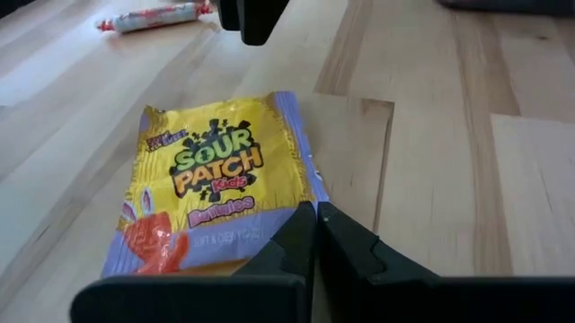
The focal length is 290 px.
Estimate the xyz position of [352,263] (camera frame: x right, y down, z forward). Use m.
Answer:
(0.014, 0.022, 0.064)

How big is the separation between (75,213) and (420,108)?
0.540 ft

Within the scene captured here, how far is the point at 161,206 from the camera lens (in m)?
0.109

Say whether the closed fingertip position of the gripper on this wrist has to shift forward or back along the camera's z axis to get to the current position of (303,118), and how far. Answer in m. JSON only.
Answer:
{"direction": "forward", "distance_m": 0.036}

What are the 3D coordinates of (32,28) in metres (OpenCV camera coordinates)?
(-0.220, -0.116, 0.247)

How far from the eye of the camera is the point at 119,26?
221 mm

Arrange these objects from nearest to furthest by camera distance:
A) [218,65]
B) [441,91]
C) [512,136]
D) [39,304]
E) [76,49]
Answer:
[39,304]
[512,136]
[441,91]
[218,65]
[76,49]

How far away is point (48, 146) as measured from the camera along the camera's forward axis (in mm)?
151

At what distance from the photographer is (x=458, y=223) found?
104 millimetres

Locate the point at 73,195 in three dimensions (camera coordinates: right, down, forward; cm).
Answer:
(-9.7, 1.4, 12.9)

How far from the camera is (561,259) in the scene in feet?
0.306

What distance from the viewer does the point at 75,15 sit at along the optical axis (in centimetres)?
25.4

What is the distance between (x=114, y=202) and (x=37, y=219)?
0.108ft

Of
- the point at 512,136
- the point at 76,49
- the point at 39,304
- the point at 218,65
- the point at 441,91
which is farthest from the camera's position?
the point at 76,49

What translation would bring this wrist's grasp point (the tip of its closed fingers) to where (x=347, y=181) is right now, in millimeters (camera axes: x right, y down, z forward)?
(13, -12, 10)

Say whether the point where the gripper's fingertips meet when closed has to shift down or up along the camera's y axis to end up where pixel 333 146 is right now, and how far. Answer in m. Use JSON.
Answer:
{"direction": "up", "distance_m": 0.027}

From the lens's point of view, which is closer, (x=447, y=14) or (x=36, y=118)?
(x=36, y=118)

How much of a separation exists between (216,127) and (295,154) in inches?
1.48

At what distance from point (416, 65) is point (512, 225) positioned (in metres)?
0.100

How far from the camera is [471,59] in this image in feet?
0.535

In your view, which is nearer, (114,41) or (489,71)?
(489,71)

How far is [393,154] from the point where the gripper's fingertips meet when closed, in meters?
0.045

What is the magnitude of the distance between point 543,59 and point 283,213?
16.7 centimetres

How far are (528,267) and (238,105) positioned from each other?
0.416 feet

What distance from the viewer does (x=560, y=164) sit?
115mm

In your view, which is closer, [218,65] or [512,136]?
[512,136]

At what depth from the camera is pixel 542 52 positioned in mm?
161
